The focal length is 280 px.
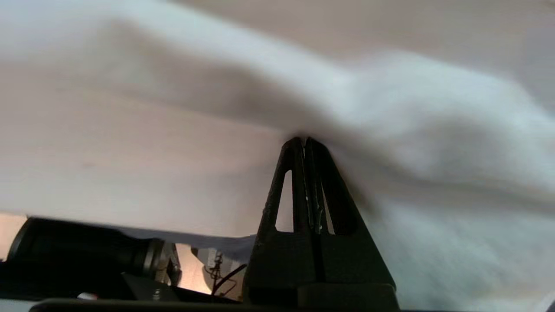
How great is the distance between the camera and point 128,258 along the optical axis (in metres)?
0.384

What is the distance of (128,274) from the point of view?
0.353 meters

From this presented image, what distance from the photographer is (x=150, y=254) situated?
0.398 m

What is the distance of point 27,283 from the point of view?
0.316m

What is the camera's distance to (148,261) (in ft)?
1.290

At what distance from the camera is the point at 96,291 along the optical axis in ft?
1.070
